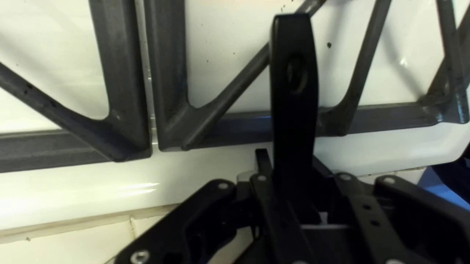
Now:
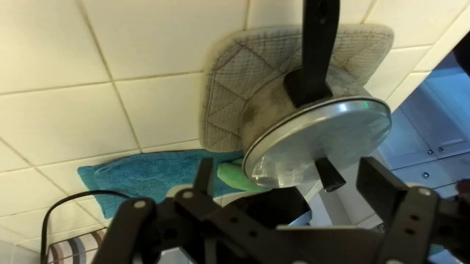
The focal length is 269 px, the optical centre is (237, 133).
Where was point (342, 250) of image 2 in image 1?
on the gripper
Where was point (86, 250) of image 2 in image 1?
out of view
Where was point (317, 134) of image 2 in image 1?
out of view
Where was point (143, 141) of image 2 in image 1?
out of view
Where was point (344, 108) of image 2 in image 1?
out of view
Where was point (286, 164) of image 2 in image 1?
out of view
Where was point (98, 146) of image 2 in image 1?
out of view
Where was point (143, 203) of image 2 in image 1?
on the gripper
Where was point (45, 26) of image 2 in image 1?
out of view
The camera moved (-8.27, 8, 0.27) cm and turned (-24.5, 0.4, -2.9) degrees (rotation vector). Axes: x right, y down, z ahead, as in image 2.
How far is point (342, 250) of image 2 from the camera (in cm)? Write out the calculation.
Match in image 1: it moves with the camera, so can't triangulate
Depth by eye ≈ 8.6 cm
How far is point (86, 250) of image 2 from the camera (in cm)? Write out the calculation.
Match in image 1: out of view, so can't triangulate
Depth by eye ≈ 48.7 cm
